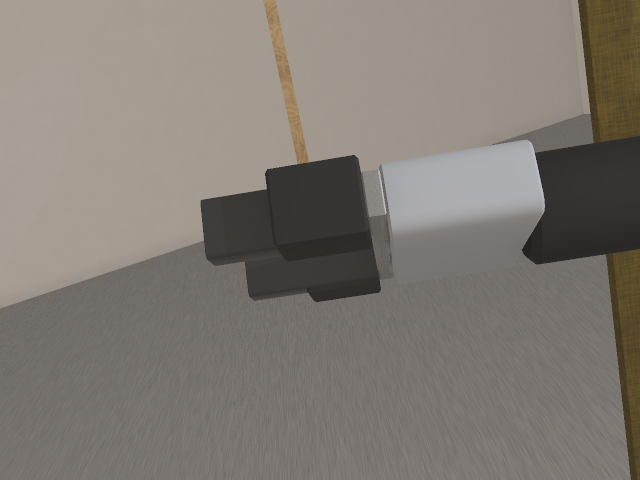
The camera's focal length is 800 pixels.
Tell me if the spot at 394,62 is beyond 570 centimetres from the camera.
No.
Can you tell how far the spot at 576,262 is from the camera? Use a full sentence.
Judging by eye, the spot at 576,262 is 220.6 centimetres from the camera.
Depth-wise, which is further back, the spot at 283,289 or the spot at 540,246? Use a full sentence.
Looking at the spot at 283,289 and the spot at 540,246, the one further back is the spot at 283,289.
Is the distance from the camera to the spot at 305,251 smaller than the distance from the camera to the spot at 275,42?
Yes.
What depth does the camera see the spot at 216,245 at? Use a full sentence.
The spot at 216,245 lies at roughly 25.7 centimetres from the camera.
